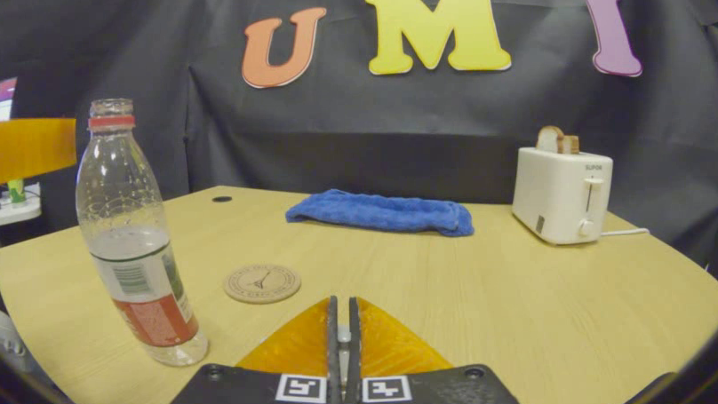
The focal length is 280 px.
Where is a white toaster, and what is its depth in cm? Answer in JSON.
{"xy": [560, 201], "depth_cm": 35.5}
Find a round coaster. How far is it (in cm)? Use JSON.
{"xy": [263, 282], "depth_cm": 30.1}
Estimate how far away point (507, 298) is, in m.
0.252
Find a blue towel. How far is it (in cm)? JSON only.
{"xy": [370, 211], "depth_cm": 55.1}
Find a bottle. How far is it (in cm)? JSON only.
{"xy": [121, 218], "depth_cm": 12.9}
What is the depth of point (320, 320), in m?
0.117
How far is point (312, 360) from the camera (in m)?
0.083
